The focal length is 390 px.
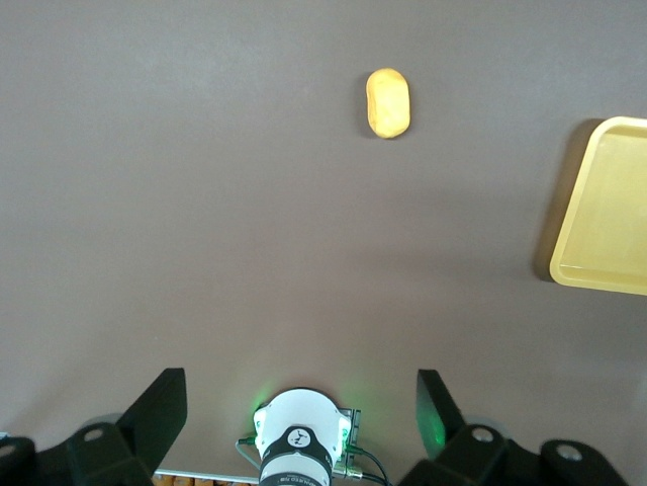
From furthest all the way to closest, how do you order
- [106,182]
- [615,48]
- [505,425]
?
1. [505,425]
2. [106,182]
3. [615,48]

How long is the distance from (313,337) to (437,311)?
0.222 meters

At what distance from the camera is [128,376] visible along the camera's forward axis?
75.4 centimetres

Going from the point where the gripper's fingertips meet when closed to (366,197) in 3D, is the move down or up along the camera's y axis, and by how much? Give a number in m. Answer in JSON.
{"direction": "up", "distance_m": 0.141}

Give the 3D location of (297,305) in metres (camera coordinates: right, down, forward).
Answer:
(-0.051, 0.102, 0.689)

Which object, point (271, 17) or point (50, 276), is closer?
point (271, 17)

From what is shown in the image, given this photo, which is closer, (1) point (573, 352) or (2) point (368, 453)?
(1) point (573, 352)

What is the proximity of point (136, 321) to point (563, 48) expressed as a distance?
81.8 centimetres

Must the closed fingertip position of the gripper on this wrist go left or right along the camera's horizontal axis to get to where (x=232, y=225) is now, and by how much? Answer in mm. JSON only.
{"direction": "left", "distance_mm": 147}

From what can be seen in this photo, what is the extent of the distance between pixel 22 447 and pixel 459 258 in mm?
624

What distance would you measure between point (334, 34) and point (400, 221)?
11.59 inches

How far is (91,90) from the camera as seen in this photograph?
599 mm

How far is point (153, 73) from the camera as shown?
0.587 metres

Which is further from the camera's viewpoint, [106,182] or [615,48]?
[106,182]

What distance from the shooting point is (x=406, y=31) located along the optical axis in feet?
1.816

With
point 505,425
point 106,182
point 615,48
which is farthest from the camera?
point 505,425

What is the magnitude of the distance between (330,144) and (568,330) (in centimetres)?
52.0

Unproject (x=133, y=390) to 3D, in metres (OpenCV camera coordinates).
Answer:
(-0.378, 0.280, 0.763)

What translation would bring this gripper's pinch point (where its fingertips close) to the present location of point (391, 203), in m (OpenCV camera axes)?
(0.115, -0.133, 0.463)

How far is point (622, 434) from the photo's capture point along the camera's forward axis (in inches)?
28.79

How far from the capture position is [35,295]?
71.2 cm

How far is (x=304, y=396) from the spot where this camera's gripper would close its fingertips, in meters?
0.599

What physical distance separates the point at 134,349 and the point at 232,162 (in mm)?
406

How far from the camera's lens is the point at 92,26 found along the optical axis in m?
0.572

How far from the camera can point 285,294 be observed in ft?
2.243

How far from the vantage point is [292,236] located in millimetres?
652

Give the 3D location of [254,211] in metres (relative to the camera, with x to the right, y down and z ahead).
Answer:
(-0.118, -0.059, 0.643)
